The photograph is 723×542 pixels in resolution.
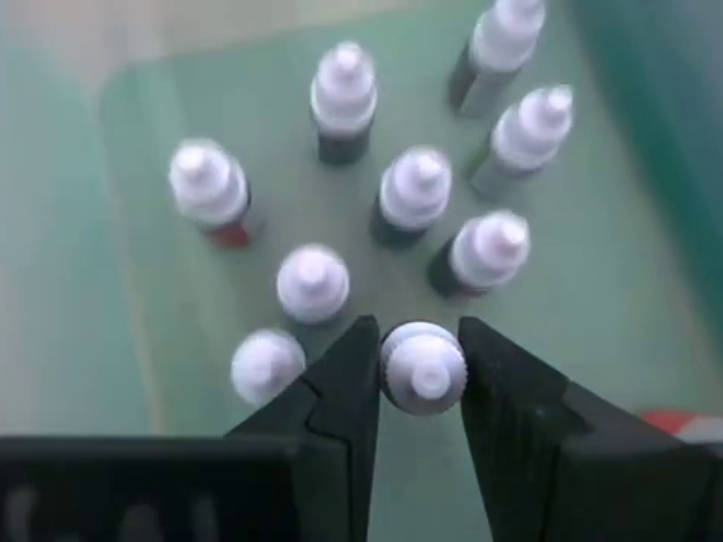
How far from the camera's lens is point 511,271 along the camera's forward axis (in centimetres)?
12.1

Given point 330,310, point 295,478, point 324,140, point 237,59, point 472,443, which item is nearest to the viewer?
point 295,478

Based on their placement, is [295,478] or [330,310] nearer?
[295,478]

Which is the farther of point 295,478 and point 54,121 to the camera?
point 54,121

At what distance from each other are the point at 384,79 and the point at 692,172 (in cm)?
10.5

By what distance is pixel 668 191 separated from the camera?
0.526ft

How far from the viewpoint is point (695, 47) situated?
5.56 inches

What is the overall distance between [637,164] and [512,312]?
6.9cm

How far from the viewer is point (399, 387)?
0.289 ft

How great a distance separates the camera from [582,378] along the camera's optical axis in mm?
149

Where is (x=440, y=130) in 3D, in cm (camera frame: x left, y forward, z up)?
(-2.7, 16.3, 4.7)

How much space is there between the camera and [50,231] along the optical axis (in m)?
0.147

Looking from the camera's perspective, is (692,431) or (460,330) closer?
(460,330)

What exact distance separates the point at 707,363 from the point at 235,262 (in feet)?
0.497

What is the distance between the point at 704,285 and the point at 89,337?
191mm

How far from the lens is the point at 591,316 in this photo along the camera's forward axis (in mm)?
153

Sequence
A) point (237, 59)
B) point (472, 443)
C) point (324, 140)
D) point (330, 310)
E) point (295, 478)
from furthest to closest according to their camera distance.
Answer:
point (237, 59)
point (324, 140)
point (330, 310)
point (472, 443)
point (295, 478)

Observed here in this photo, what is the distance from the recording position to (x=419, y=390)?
86mm

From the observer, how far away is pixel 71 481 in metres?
0.034

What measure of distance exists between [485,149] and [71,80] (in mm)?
134

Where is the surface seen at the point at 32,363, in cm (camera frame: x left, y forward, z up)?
(9.4, 13.9, -2.6)

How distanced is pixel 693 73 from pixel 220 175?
141 mm

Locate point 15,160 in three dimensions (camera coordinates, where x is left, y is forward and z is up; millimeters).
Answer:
(107, 150, 34)
